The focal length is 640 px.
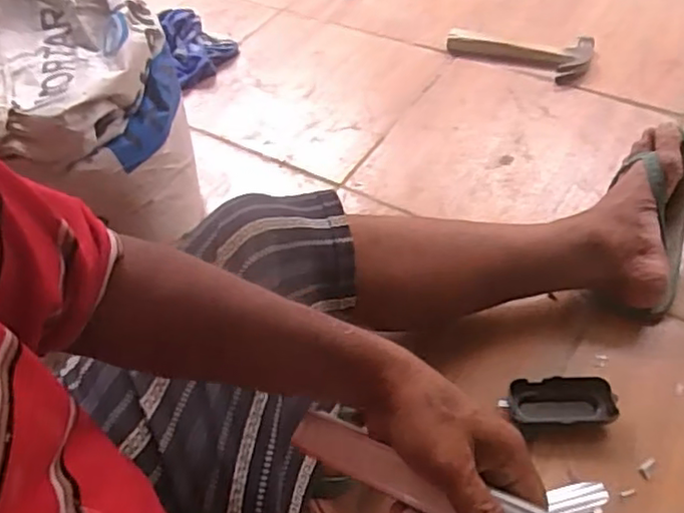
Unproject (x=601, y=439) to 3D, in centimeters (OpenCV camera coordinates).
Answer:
(27.3, 19.3, 67.4)

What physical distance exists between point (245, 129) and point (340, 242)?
18.98 inches

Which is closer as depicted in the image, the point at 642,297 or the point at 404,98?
the point at 642,297

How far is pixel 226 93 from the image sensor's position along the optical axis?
1.147 meters

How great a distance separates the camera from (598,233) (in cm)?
74.3

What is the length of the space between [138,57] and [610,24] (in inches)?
35.01

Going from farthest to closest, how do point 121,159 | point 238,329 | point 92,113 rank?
point 121,159 → point 92,113 → point 238,329

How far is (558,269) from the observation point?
2.430 ft

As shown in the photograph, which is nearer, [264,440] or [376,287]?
[264,440]

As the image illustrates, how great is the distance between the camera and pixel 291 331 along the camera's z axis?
439 millimetres

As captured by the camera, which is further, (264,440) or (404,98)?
(404,98)

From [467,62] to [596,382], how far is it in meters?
0.658

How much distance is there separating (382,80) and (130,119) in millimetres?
543

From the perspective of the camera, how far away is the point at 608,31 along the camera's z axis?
1171 mm

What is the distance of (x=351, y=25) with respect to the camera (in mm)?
1284

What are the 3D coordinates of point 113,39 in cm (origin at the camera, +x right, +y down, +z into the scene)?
(-25.9, -24.6, 72.6)

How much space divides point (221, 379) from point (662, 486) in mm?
475

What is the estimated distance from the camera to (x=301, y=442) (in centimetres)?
47.3

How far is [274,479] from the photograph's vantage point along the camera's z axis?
0.525 m

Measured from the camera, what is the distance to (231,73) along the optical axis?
1.178 metres

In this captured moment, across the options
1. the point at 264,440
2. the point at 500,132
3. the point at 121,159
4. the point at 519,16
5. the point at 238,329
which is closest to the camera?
the point at 238,329

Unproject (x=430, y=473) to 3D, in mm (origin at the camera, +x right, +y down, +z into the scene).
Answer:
(56, 136, 401)

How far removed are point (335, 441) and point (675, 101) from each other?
86.4 cm
